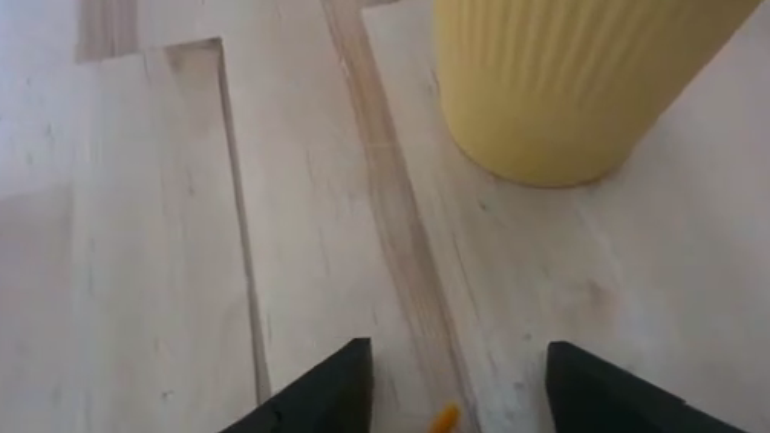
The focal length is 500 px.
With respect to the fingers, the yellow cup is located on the right.
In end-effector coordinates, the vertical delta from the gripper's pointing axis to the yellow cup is 5.6 centimetres up.
